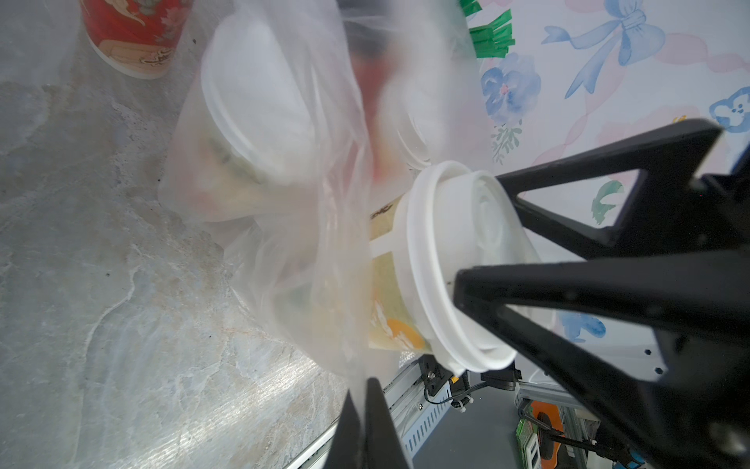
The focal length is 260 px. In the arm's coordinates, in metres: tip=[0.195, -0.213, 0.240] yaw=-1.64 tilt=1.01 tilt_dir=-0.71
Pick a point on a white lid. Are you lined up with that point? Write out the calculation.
White lid: at (259, 139)
Going straight down, the gripper lands at: (208, 345)
Gap right in the image ≈ -0.036 m (measured in the arm's xy plane; from this camera angle, the point appears right of the landing spot)
Gap up in the image ≈ 0.099 m
Image right, in the arm's axes = (cos(yaw), sin(yaw)) = (cos(-1.64), sin(-1.64)) = (-0.069, -0.998)
Image up, in the arm's axes = (-sin(yaw), cos(yaw)) = (0.998, -0.069)
Move = gap right * image right + gap up * image up = -0.036 * (-0.069, -0.998) + 0.099 * (0.998, -0.069) = (0.101, 0.029) m
Goal = tip + move = (0.195, -0.213) + (0.101, 0.029) = (0.296, -0.184) m
Length of the move = sqrt(0.101^2 + 0.029^2) = 0.105 m
Lined up (within 0.02 m)? 0.105 >= 0.02, so no
